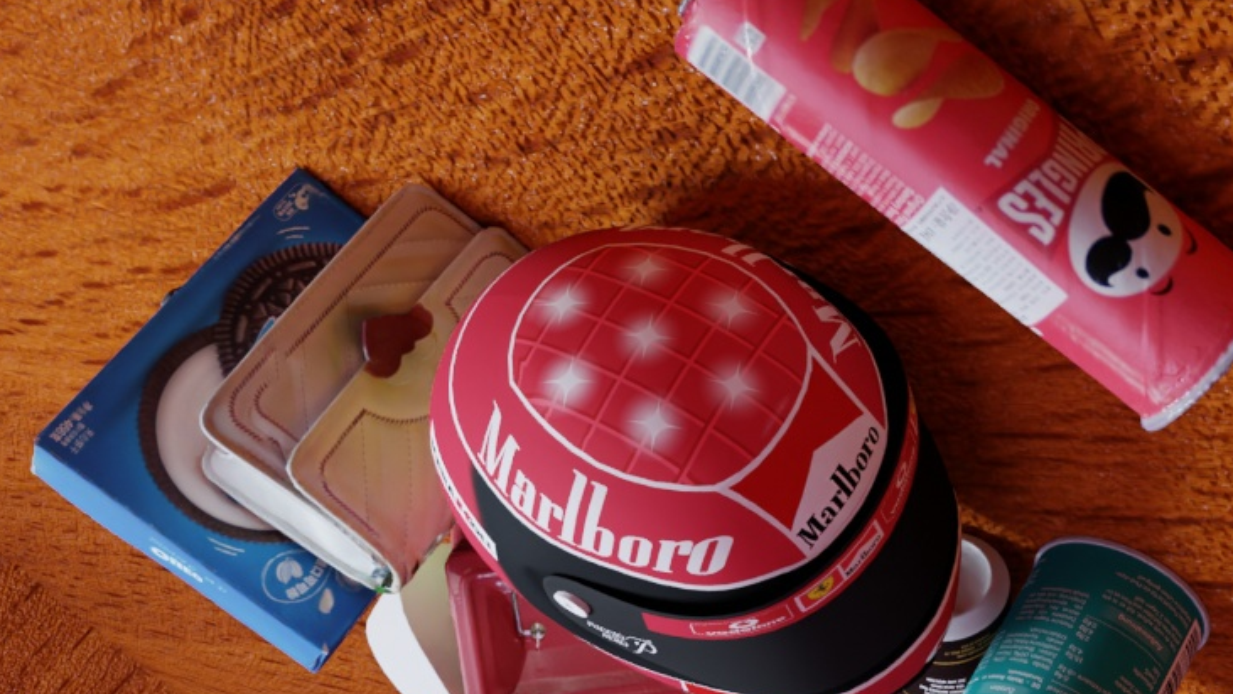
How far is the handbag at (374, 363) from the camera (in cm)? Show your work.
Endpoints: (501, 228), (283, 534)
Physical size ≈ 20.9 cm
Size in the image = √((501 − 283)² + (534 − 228)²) = 376 px
Focal length ≈ 1550 px
Distance from the camera = focal length × physical size ÷ size in the image = 1550 × 20.9 ÷ 376 = 86.2 cm
